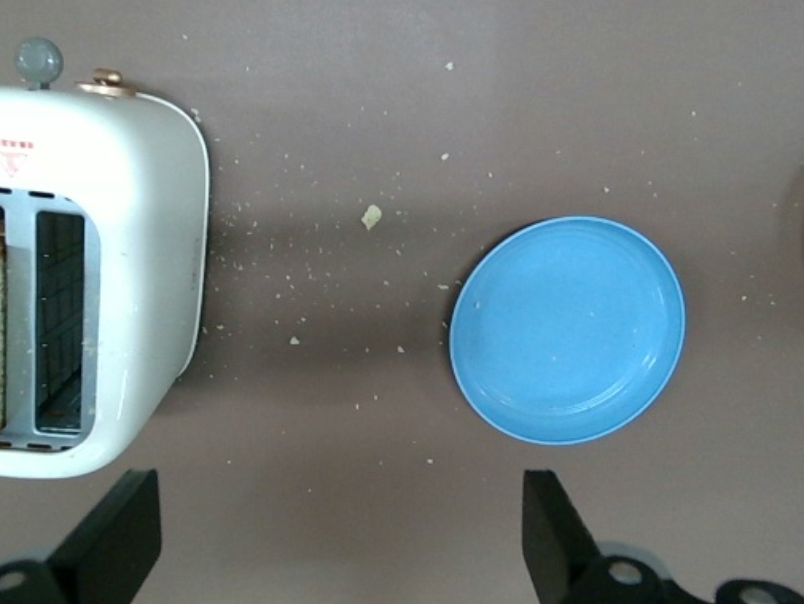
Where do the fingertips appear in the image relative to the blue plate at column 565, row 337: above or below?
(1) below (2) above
1

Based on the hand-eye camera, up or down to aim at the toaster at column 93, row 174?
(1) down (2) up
2

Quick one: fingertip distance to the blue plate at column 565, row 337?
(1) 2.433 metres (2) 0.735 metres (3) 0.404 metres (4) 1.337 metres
3

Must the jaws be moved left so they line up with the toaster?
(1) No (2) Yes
2

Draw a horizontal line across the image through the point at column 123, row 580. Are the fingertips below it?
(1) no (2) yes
1

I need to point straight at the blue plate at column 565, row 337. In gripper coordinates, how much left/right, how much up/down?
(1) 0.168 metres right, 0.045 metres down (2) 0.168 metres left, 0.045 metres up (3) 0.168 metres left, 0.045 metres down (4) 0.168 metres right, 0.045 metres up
1

